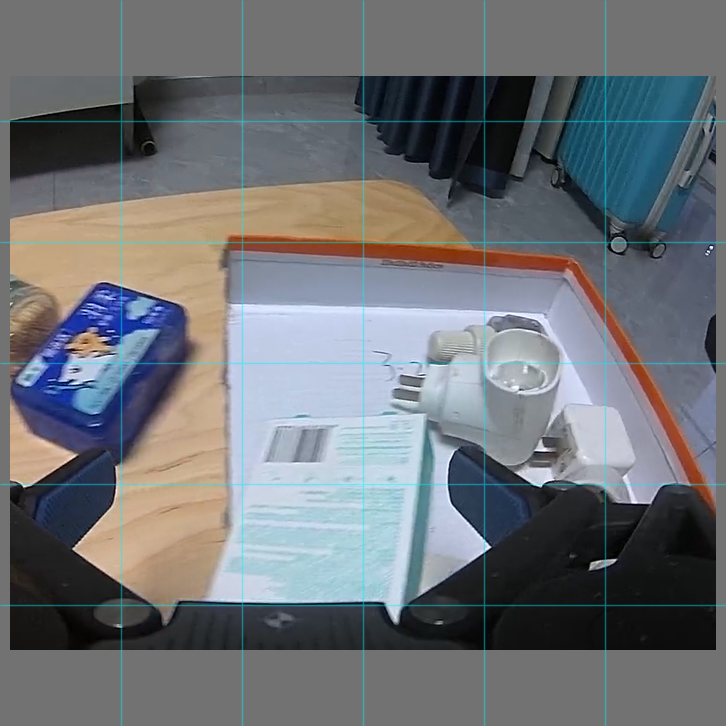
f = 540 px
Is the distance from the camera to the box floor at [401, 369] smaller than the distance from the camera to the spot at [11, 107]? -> Yes
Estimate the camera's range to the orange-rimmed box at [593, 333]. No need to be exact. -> 314 mm
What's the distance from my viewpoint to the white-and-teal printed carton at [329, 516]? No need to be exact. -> 185 mm
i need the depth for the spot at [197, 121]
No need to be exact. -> 1310 mm
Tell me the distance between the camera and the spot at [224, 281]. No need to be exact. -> 324 mm
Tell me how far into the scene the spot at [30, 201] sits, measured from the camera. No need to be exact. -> 944 mm
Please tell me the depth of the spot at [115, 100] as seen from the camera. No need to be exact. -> 920 mm
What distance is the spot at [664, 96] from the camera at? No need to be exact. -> 984 mm
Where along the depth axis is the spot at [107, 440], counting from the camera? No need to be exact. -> 209 mm
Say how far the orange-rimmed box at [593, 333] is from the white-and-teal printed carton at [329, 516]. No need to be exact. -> 214 mm
